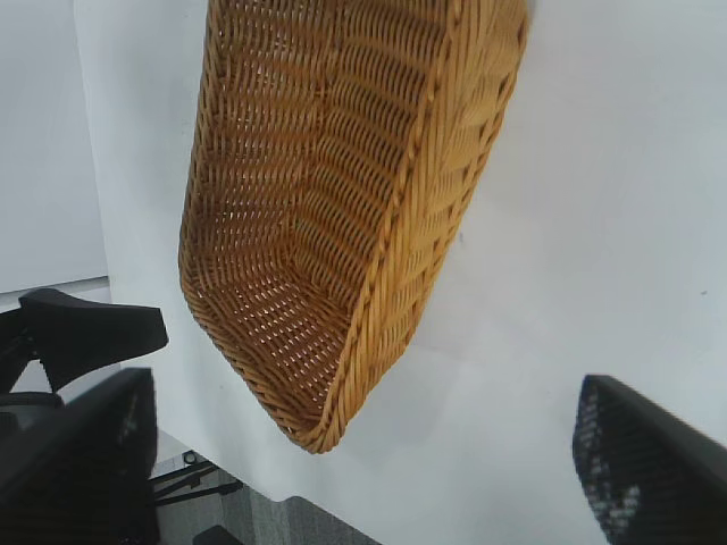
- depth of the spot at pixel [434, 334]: 35.5 cm
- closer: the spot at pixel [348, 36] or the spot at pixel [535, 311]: the spot at pixel [535, 311]
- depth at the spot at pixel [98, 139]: 77.8 cm
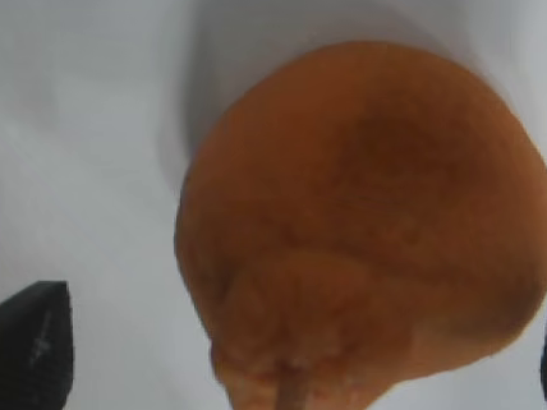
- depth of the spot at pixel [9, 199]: 19.1 cm
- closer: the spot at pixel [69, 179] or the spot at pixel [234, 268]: the spot at pixel [234, 268]
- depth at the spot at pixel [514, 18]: 13.9 cm
